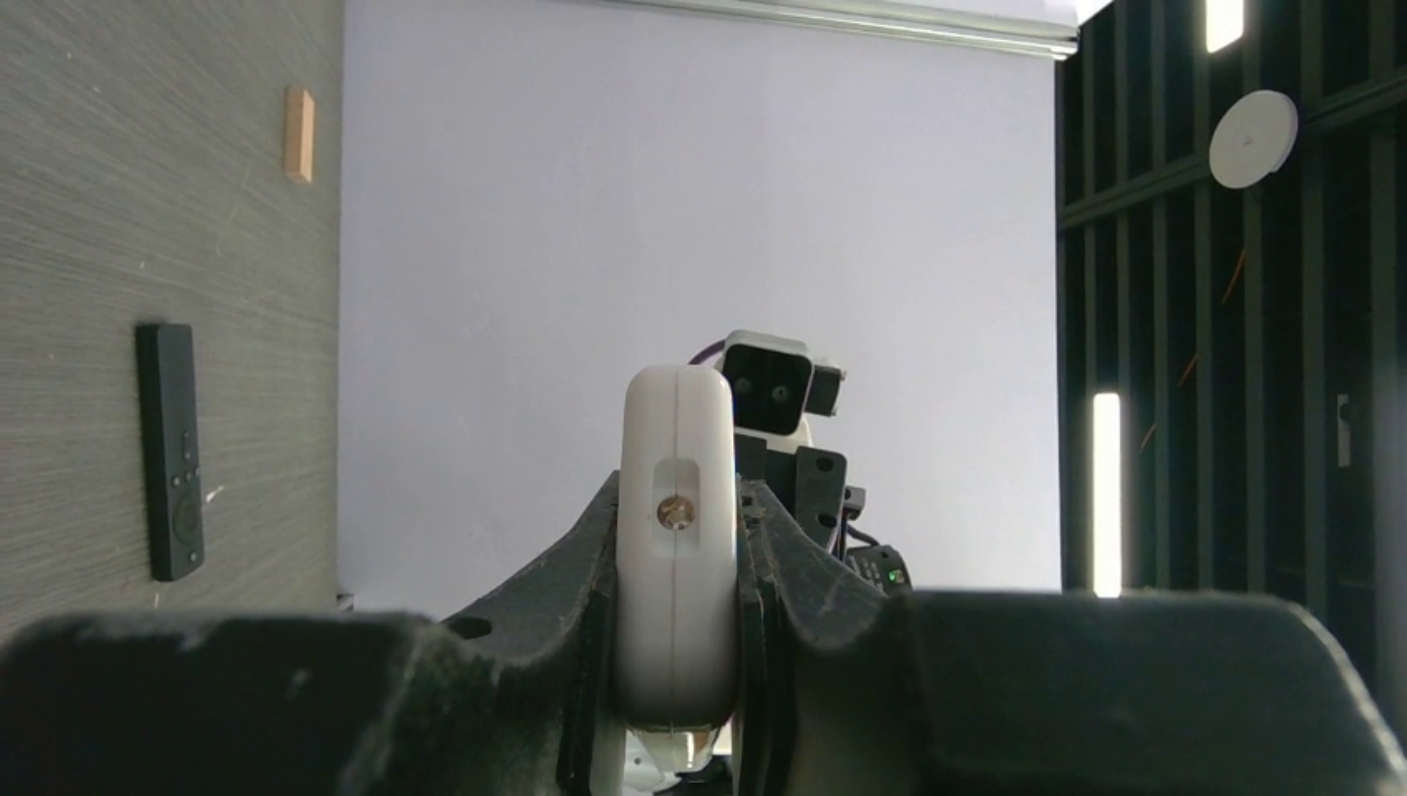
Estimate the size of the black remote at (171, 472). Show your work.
True size: about 14.9 cm
Opposite edges: (163, 324), (177, 577)
Size in pixels = sqrt((177 - 163)^2 + (577 - 324)^2) = 253 px
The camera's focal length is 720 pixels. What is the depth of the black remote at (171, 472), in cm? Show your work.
Depth = focal length * true size / size in pixels = 720 * 14.9 / 253 = 42.4 cm
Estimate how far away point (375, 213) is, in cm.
80.9
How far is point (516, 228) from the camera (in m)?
0.84
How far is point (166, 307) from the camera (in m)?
0.43
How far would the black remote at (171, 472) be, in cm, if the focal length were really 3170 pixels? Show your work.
Depth = focal length * true size / size in pixels = 3170 * 14.9 / 253 = 186.7 cm
